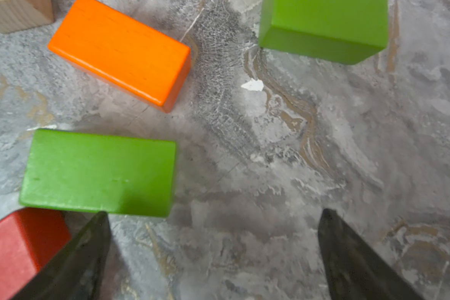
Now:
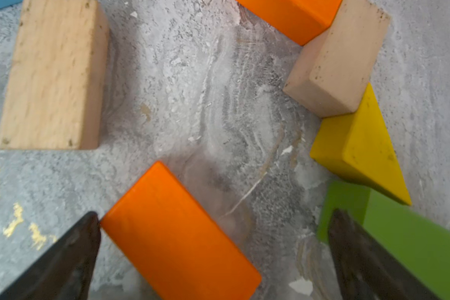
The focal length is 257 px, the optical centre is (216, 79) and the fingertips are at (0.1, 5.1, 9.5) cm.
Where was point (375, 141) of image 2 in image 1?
out of view
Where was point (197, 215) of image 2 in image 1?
[123, 19]
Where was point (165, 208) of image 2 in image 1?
[95, 21]
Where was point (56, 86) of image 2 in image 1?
out of view
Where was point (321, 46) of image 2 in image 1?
out of view
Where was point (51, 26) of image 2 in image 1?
out of view
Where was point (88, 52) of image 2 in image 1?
out of view
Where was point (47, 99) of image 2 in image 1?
out of view
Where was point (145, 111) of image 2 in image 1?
out of view
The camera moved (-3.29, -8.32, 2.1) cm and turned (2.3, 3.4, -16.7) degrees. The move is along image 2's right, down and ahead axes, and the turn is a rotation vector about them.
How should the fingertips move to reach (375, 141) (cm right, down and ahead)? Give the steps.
Match in image 1: out of view, so can't triangulate
Depth ≈ 12.3 cm
Right of the camera ≈ 7.6 cm
Down from the camera ≈ 2.8 cm
Offset = (right, down, depth) - fingertips = (7.6, 2.8, 12.3) - (0.1, 5.1, 9.5) = (7.5, -2.3, 2.8) cm
Would the fingertips close on that exact spot? no
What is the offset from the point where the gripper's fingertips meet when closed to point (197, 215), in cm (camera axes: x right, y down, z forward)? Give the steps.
Match in image 1: (123, 19)
Lens distortion: small
With the camera's turn undone = (123, 19) rotated by (-2.3, -3.4, 16.7) degrees = (127, 2)
Parallax in y = 2 - 215 = -213 px
Pixels from centre = 2 - 79 = -77 px
Depth = (focal length * move down - pixels from centre * move ahead) / parallax = (257 * (-8.32) - (-77) * 2.1) / (-213) = (-2138.24 - (-161.7)) / (-213) = -1976.54 / (-213) = 9.3 cm
Right of the camera ≈ -0.7 cm
Down from the camera ≈ 4.6 cm
Offset = (right, down, depth) - fingertips = (-0.7, 4.6, 9.3) - (0.1, 5.1, 9.5) = (-0.8, -0.5, -0.2) cm
Would the fingertips close on that exact spot? yes
